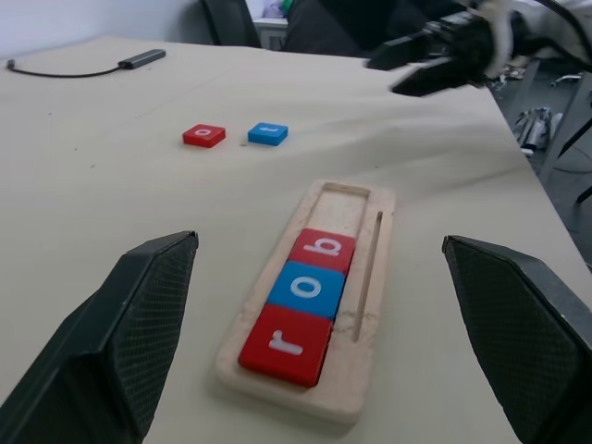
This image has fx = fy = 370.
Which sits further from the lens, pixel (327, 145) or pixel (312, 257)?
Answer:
Pixel (327, 145)
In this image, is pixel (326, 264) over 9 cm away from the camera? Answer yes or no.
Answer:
Yes
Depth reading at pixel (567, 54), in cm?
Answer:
31.3 cm
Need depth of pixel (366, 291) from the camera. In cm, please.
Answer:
17.4 cm
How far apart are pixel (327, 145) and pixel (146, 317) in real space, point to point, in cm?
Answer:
29.1 cm
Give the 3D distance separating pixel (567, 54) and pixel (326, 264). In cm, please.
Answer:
30.7 cm
